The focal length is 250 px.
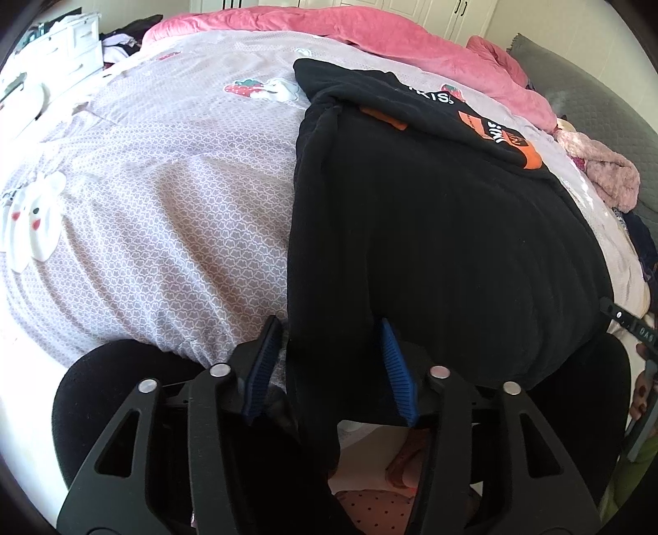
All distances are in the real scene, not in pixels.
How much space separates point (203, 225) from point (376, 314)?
9.2 centimetres

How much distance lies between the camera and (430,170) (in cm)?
16.8

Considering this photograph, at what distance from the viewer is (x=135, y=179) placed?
115mm

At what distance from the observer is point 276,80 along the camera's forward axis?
250mm

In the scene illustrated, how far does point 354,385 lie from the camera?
103 mm

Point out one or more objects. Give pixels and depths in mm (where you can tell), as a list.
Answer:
- pale lilac bedspread (164, 197): 114 mm
- black garment (432, 246): 132 mm
- grey headboard (596, 115)

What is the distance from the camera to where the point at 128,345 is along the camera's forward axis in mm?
97

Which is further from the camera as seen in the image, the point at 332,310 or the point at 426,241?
the point at 426,241

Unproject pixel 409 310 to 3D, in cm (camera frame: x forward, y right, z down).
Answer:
(11.5, 3.9, 2.3)

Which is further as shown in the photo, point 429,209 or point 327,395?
point 429,209

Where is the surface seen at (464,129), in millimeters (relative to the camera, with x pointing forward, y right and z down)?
(220, 149, -146)

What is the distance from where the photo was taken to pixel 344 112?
18.1 centimetres

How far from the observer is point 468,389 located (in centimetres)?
6.3

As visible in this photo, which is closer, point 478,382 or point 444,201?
point 478,382

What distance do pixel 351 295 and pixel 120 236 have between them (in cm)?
12.5

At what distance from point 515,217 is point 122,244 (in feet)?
0.91

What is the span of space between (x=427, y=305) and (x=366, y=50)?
62.6 centimetres

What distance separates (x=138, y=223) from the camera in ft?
0.35
